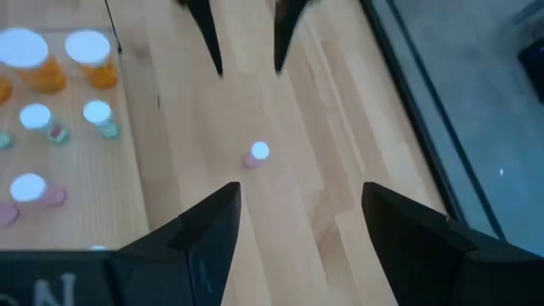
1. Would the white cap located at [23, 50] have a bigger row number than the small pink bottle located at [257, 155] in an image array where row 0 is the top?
no
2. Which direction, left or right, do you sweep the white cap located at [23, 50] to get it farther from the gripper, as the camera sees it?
left
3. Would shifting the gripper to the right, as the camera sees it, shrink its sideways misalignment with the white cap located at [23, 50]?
no
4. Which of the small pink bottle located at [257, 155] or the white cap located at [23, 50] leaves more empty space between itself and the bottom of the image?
the white cap
